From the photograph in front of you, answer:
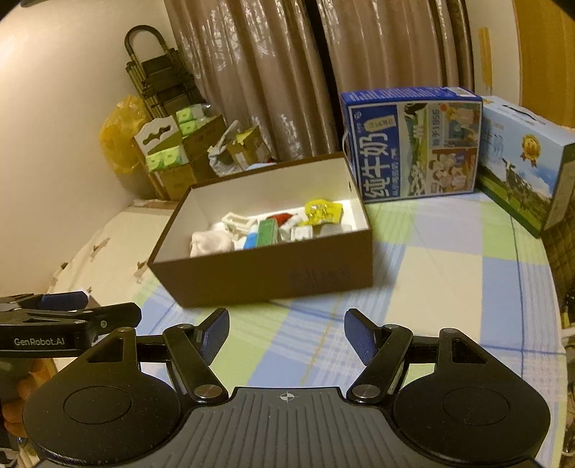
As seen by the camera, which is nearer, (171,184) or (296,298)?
(296,298)

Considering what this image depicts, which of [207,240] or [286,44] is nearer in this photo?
[207,240]

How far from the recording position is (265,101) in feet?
5.309

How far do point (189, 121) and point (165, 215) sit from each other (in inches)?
22.50

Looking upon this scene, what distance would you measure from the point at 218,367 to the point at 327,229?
0.320 metres

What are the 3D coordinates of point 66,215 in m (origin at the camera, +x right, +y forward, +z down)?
(-1.374, 1.250, -0.211)

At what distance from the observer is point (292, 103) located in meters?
1.530

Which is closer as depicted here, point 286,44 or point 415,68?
point 415,68

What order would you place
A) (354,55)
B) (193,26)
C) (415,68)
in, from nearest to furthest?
(415,68) < (354,55) < (193,26)

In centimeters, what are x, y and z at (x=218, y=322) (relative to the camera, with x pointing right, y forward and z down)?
(-3.1, 11.6, 3.3)

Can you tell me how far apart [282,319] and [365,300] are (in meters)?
0.129

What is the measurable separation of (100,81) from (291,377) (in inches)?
75.94

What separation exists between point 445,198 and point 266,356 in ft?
1.572

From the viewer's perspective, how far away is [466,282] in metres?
0.354

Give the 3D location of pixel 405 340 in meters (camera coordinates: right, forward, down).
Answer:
(0.041, 0.082, 0.031)

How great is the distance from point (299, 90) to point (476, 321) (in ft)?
4.968

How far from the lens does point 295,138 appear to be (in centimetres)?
173.7

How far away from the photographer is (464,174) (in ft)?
1.526

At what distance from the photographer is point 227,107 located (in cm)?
171.7

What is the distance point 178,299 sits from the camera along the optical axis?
439 mm

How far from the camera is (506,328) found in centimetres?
27.7

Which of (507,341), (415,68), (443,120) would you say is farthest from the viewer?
(415,68)

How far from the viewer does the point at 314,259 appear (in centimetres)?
36.0
